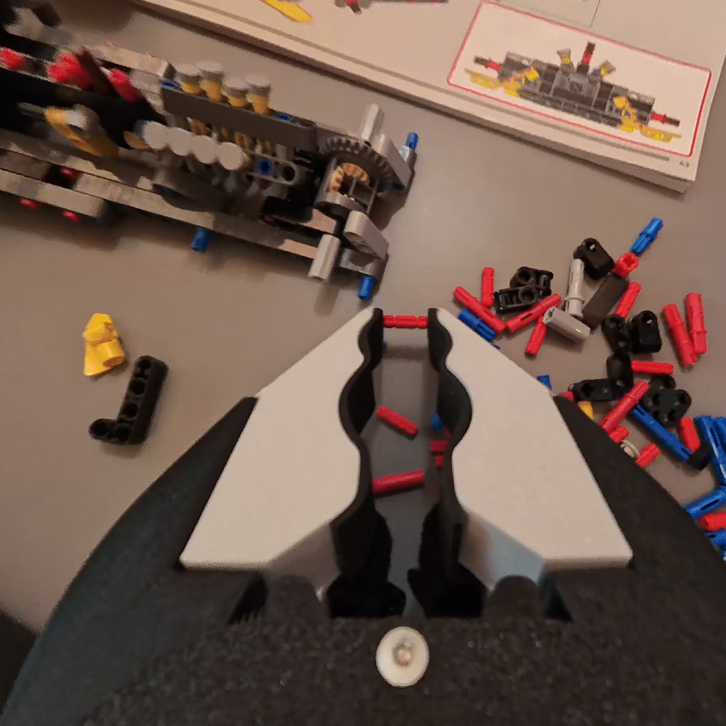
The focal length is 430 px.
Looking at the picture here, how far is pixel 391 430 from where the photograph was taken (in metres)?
0.157

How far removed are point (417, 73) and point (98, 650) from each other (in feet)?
0.694

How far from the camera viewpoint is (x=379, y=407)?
6.28 inches

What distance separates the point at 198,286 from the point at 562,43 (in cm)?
18.8

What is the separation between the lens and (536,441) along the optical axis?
8.0cm

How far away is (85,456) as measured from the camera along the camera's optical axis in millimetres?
167

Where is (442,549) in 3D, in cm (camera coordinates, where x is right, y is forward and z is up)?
(2.8, 14.7, -6.4)

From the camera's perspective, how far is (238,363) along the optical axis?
168mm

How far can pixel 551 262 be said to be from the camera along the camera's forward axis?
0.164m

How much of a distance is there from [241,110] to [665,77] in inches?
6.98

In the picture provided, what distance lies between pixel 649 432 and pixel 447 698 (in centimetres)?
13.8

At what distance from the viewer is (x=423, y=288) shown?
0.548ft

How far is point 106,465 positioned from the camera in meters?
0.165

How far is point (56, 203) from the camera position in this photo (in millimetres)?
173

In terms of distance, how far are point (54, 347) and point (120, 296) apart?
2.9 centimetres

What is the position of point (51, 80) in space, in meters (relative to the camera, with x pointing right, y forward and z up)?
(-0.100, 0.153, 0.093)

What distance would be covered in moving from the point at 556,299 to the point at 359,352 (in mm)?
90

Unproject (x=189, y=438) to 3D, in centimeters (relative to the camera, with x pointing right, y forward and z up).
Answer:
(-6.1, 16.4, -2.7)
